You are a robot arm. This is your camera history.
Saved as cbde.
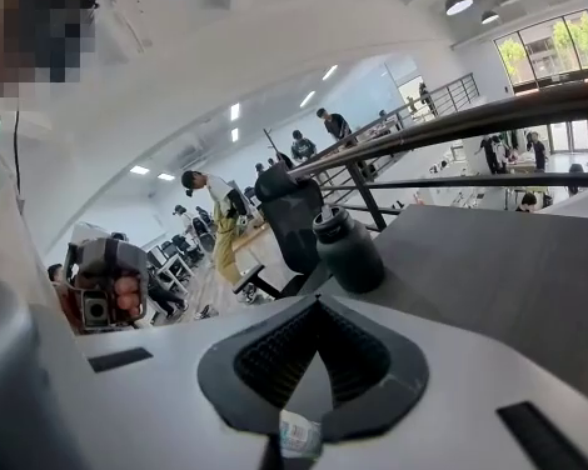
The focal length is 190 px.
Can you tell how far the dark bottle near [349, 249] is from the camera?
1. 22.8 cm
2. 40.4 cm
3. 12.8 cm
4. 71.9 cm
2.

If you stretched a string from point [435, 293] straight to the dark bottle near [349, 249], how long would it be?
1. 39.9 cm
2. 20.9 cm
2.

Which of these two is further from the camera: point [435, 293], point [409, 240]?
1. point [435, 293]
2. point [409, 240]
2.

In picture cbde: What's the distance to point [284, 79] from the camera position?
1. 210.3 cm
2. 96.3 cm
1.

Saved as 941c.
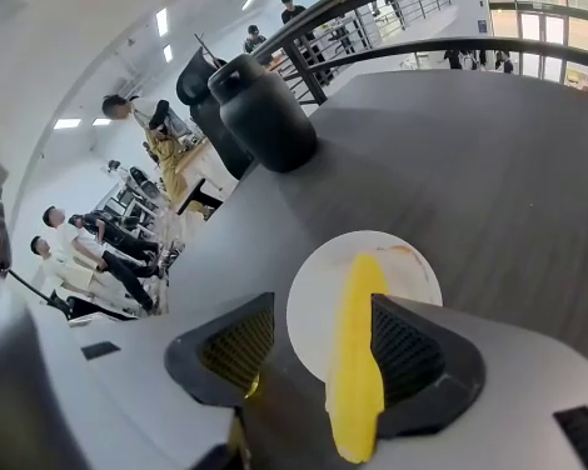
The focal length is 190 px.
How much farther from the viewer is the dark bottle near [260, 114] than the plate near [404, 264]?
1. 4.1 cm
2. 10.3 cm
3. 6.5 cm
2.

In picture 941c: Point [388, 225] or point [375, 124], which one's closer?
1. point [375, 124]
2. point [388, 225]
2.

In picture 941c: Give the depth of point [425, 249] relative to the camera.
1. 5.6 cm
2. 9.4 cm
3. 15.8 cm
3.

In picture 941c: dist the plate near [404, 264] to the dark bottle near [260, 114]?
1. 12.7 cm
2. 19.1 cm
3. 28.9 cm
3.

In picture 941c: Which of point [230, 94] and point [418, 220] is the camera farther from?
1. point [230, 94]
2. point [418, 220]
1.

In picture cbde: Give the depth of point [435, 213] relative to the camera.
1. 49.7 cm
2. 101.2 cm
1.

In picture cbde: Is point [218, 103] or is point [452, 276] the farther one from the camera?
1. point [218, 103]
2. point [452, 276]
1.

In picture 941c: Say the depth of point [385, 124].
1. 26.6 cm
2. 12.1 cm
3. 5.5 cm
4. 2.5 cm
1.

